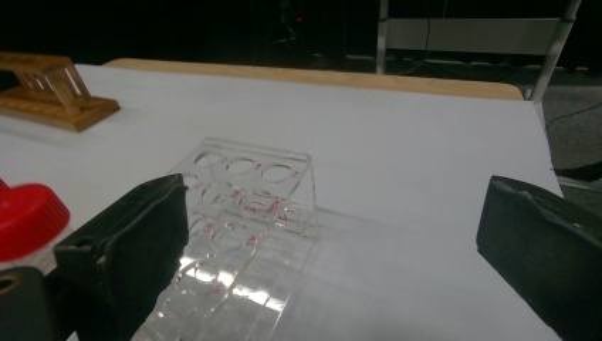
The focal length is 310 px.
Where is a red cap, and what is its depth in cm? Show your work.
Position in the image: (29, 216)
Endpoints: (35, 183), (35, 250)
Size in the image = 250 - 183 = 67 px
Physical size ≈ 1.9 cm
Distance = focal length · physical size / size in the image = 310 · 1.9 / 67 = 8.8 cm
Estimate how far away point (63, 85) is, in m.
0.379
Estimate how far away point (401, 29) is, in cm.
156.0
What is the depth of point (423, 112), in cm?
34.5
